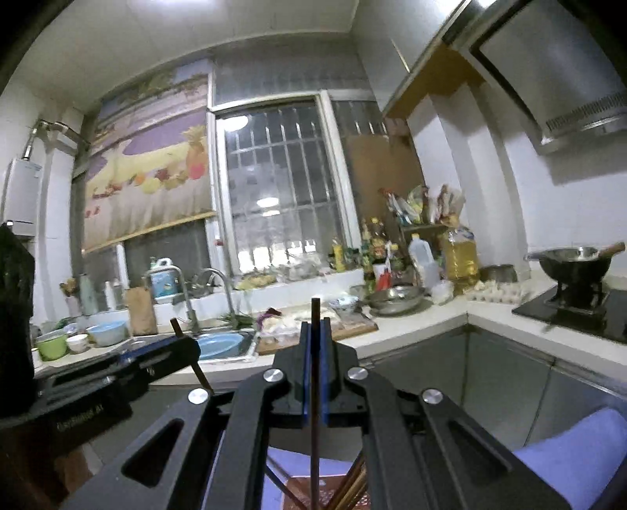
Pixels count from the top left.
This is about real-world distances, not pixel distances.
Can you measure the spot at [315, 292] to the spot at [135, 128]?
5.4 ft
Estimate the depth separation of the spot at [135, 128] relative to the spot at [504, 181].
0.9 ft
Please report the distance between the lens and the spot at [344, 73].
4.2 ft
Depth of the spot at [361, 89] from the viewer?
4.3 ft
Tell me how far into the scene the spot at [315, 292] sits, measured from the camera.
3.9 ft
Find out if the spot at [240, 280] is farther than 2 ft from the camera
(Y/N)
Y
